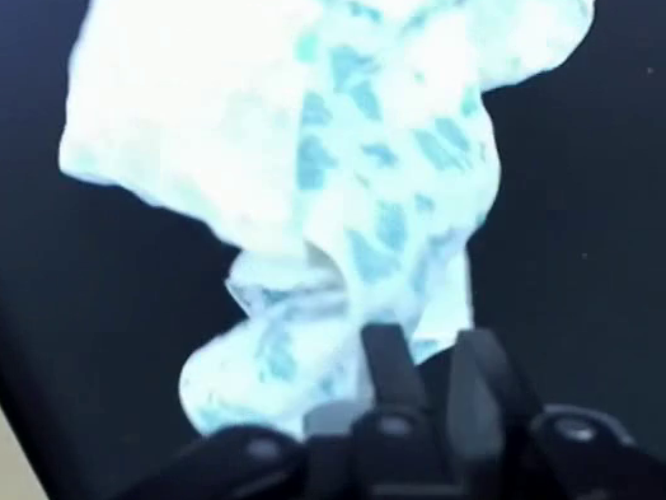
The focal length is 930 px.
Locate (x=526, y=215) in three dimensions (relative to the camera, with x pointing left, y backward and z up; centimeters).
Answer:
(-7.2, -35.4, 1.3)

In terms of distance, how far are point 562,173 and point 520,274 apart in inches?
1.62

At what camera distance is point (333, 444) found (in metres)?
0.132

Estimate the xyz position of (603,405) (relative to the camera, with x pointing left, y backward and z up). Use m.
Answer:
(-0.111, -0.392, -0.064)

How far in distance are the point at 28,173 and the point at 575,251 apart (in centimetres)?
20.4

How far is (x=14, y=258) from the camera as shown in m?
0.328

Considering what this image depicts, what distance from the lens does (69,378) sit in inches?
13.71

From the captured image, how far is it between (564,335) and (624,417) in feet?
0.167

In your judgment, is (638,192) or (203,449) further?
(638,192)

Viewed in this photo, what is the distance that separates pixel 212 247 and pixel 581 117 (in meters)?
0.141

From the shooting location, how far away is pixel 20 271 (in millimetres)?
330

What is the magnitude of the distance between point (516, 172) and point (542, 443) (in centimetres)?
23.0

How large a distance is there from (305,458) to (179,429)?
10.01 inches

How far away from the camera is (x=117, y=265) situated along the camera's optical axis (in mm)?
335

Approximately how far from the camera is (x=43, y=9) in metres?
0.299

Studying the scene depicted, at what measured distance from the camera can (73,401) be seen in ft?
1.155

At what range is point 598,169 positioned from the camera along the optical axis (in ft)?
1.158

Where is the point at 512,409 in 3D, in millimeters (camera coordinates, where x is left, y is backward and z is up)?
(-26, -139, -24)

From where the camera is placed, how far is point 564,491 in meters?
0.115
